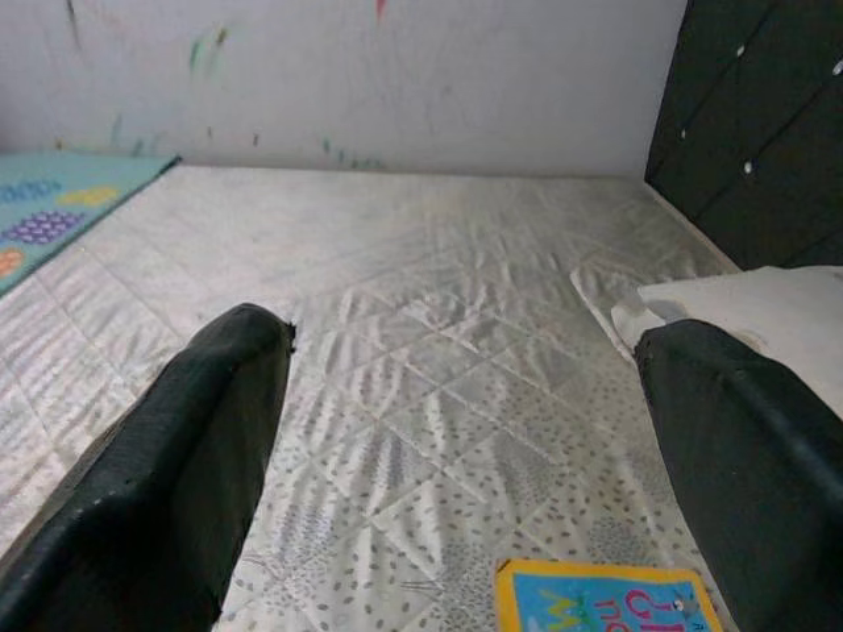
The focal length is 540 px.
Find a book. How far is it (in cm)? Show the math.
Position in the image: (607, 599)
Edges: (495, 595), (709, 595)
Size in the image = 709 - 495 = 214 px
Real size: about 18.8 cm
Depth = focal length * real size / size in the image = 540 * 18.8 / 214 = 47.4 cm
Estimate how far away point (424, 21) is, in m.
1.26
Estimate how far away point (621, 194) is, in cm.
130.1
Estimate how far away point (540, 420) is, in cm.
65.2
